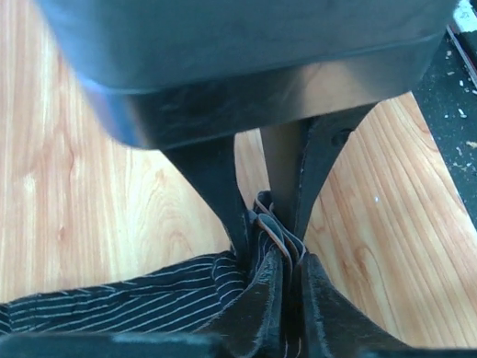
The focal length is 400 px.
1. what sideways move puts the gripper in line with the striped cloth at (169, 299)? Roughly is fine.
74 mm to the left
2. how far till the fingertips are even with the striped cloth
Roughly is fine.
approximately 28 mm
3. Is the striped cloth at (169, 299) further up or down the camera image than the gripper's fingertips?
down
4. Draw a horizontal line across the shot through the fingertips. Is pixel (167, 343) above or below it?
below
